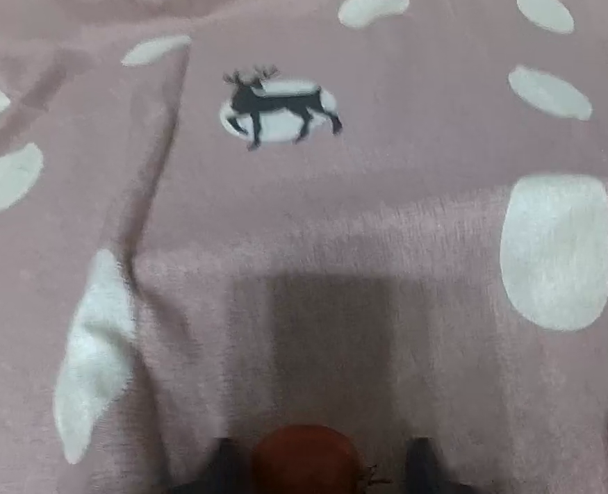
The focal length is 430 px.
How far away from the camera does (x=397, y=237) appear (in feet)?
0.471

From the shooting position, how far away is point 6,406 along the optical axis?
133 mm

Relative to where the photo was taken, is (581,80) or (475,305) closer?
(475,305)

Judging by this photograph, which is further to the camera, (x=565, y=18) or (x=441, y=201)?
(x=565, y=18)

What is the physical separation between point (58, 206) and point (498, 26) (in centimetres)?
38.8

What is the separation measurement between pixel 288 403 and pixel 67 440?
0.082 meters

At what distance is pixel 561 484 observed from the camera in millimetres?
104

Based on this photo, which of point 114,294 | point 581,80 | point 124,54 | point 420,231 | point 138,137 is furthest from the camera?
point 124,54

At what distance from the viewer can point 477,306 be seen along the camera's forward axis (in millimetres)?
145

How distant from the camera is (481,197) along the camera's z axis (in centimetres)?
14.9

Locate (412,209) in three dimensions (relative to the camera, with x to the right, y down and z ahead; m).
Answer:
(0.037, -0.014, 0.146)

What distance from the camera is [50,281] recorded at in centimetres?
17.3

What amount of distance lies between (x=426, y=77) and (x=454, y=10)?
0.486 ft

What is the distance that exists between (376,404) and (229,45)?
1.024ft

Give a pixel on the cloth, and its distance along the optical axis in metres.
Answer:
[397,70], 0.278 metres

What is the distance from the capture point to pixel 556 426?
11.8cm

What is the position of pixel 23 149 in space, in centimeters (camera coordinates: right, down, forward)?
(-19.6, -7.9, 25.1)

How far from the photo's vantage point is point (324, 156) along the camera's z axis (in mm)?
210
